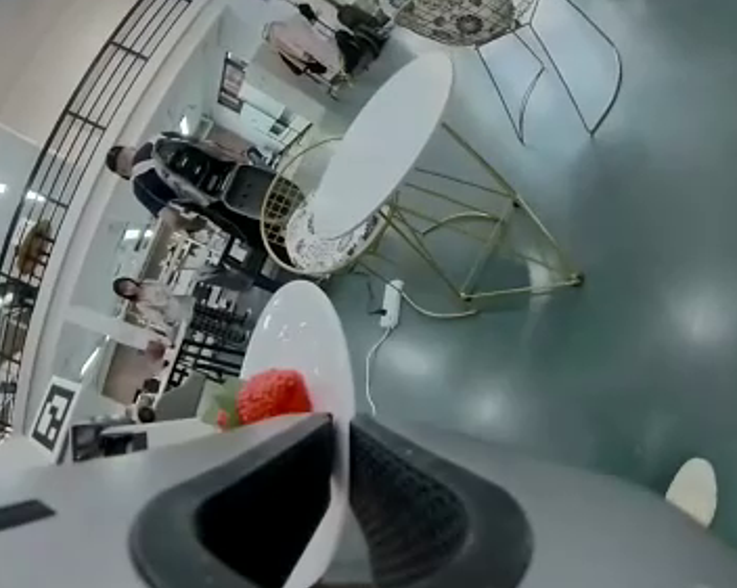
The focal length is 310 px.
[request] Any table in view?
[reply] yes
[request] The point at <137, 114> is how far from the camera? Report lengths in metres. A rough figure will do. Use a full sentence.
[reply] From the lens, the point at <137, 114> is about 3.4 m away.
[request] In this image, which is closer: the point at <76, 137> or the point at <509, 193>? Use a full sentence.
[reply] In this photo, of the point at <76, 137> and the point at <509, 193>, the one closer to the camera is the point at <509, 193>.
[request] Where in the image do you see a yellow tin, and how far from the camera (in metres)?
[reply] I don't see any yellow tin in this image.
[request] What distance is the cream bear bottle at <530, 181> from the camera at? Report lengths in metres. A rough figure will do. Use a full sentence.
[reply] This image doesn't seem to have a cream bear bottle in it.
